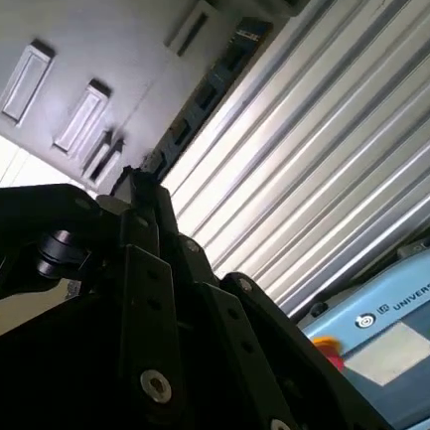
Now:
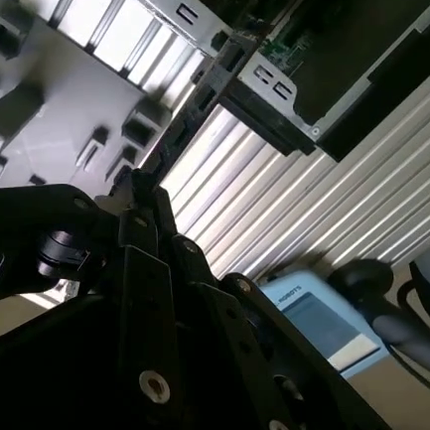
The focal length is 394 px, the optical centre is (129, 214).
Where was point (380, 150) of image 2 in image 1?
out of view
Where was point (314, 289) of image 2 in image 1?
out of view
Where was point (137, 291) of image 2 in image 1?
on the gripper
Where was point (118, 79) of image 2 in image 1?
out of view
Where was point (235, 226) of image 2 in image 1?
[383, 165]
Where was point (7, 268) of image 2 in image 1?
on the gripper
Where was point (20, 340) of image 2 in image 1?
on the gripper
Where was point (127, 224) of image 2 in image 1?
on the gripper
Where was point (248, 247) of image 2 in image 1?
[395, 197]
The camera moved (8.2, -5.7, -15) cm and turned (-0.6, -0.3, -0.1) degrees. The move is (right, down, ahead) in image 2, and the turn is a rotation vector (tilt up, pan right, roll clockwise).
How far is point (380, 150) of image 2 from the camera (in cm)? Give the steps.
In image 1: out of view, so can't triangulate
Estimated depth ≈ 41.2 cm
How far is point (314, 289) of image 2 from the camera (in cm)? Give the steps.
In image 1: out of view, so can't triangulate
Estimated depth ≈ 45.5 cm
